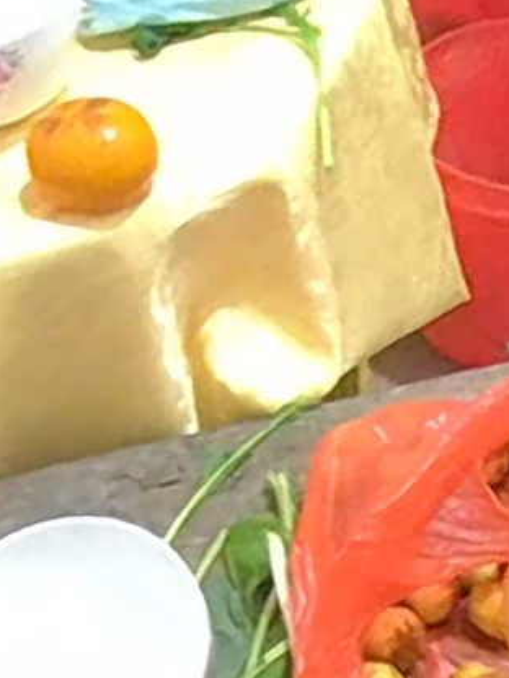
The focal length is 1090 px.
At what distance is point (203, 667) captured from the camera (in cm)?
45.5

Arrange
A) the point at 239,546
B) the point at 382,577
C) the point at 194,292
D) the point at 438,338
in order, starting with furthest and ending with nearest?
the point at 438,338 → the point at 194,292 → the point at 239,546 → the point at 382,577

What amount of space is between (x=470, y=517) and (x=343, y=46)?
0.977 ft

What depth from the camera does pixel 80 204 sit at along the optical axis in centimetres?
55.0

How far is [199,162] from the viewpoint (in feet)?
1.891

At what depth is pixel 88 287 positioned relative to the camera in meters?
0.552

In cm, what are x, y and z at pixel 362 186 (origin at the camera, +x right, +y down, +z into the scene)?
(6.7, -9.3, 67.0)

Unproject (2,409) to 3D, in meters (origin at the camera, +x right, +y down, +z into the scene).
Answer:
(-0.132, 0.038, 0.580)

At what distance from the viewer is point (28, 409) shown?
58.6 centimetres

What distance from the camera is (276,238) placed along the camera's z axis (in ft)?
2.010

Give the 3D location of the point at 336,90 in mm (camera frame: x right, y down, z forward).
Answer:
(48, -141, 631)

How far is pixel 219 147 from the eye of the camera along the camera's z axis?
0.585 m

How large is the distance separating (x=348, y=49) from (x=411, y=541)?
0.316 metres

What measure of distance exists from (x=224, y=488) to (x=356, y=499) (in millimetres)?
95

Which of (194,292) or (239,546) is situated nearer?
(239,546)

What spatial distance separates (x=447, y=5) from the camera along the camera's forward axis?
114.0cm

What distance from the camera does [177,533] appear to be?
565 mm

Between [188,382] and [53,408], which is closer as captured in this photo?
[53,408]

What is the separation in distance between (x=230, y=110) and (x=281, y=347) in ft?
0.450

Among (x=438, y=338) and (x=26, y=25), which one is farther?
(x=438, y=338)

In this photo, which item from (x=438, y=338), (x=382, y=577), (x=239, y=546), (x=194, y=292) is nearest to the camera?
(x=382, y=577)

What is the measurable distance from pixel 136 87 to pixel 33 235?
0.133 metres

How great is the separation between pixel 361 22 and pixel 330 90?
0.208 ft
